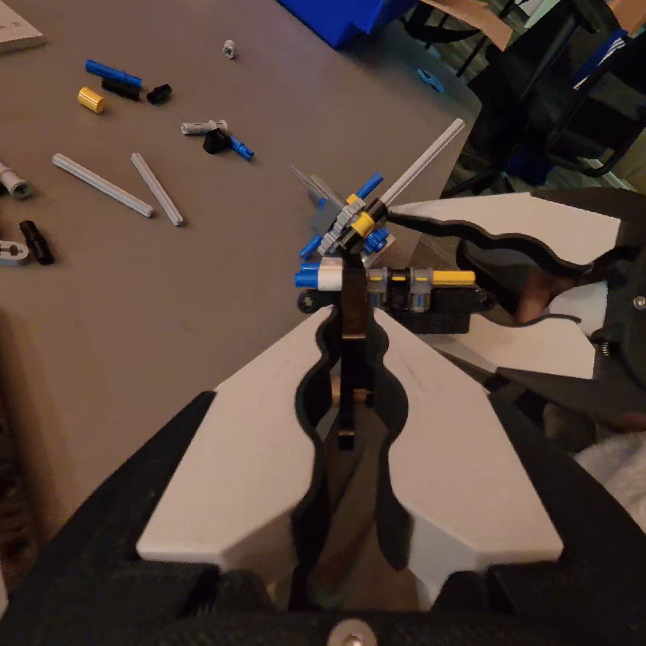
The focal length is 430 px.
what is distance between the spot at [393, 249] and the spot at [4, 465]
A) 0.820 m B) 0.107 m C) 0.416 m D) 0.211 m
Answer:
D)
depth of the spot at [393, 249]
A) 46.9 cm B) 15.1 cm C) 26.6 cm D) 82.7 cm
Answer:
C)
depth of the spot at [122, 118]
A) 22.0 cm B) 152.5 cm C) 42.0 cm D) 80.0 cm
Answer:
A)
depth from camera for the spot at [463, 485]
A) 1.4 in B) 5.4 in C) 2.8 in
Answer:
C)
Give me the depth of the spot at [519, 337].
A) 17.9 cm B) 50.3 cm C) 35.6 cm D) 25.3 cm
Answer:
A)
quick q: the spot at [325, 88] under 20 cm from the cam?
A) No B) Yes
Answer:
A)
